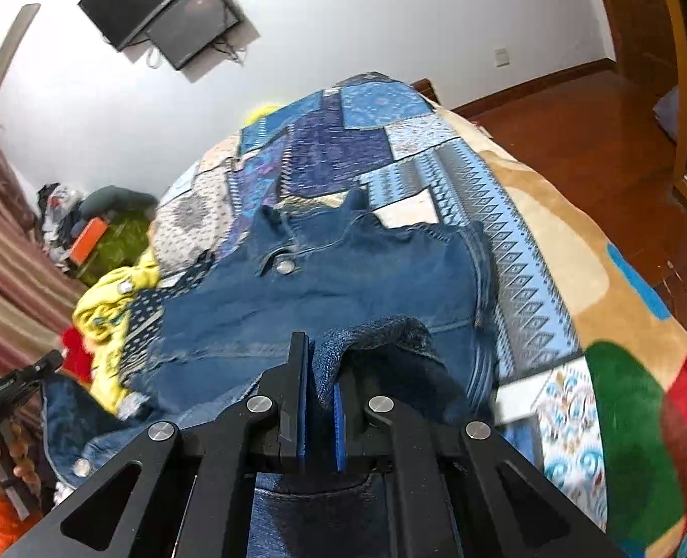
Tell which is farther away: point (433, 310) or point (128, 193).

Point (128, 193)

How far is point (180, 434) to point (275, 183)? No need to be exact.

55 cm

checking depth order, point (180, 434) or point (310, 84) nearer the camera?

Point (180, 434)

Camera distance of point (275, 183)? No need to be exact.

56 cm

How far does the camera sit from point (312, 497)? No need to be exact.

9 cm

